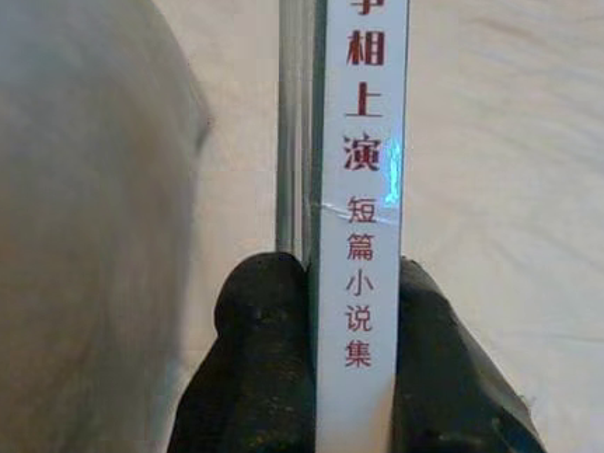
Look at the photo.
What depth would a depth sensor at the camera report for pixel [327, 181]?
6.6 cm
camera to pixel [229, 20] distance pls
61.6 cm
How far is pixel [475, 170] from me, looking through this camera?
45.1 cm
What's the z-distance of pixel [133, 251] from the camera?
22.7 cm
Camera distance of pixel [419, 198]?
42.5 cm
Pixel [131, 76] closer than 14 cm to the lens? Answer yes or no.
no
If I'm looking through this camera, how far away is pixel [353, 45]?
6.7 cm
